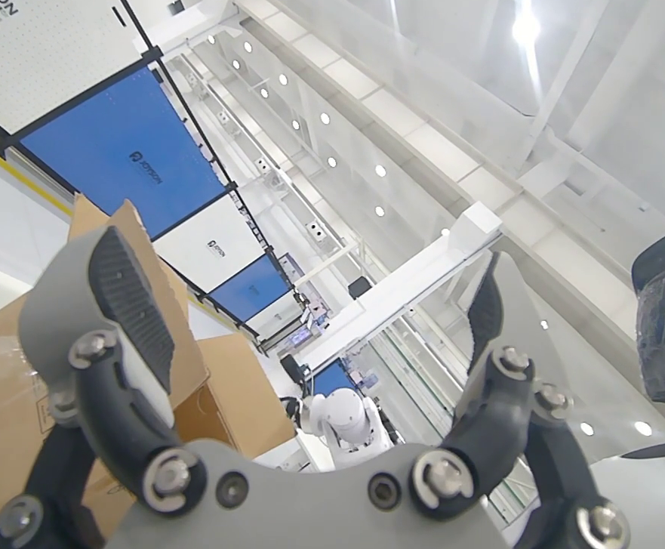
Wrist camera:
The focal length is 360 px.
(1) camera to point (3,10) distance pls
Solution: approximately 4.8ft
(2) Next: point (249,75) or point (594,408), which is closer to the camera?
Solution: point (594,408)
(3) Check: point (226,186) nearer than 4.6ft to camera?
Solution: no
(4) What's the depth to point (552,231)?
Solution: approximately 19.2ft
(5) Depth reading at point (328,288)?
Solution: approximately 25.2ft
(6) If I drew a straight line from point (249,75) to point (328,288), how long would it be?
Solution: approximately 17.7ft
(7) Say how far point (347,9) is from point (552,231).
Solution: approximately 16.8ft
(8) From the camera, how far is point (347,9)?
Solution: approximately 19.3ft
